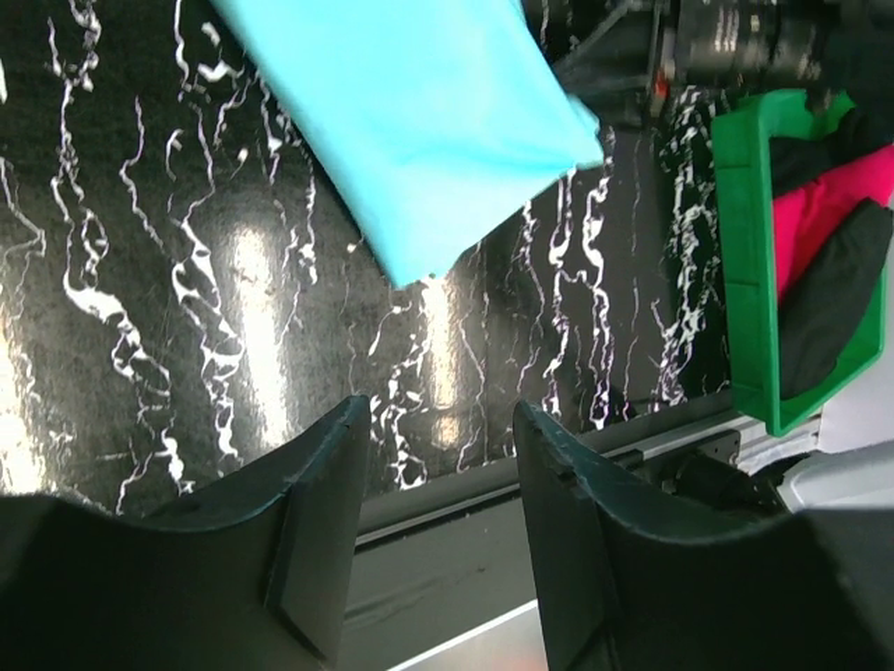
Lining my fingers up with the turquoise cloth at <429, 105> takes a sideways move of 1.3cm to the left.
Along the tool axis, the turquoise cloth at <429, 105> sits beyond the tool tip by 27.1cm.
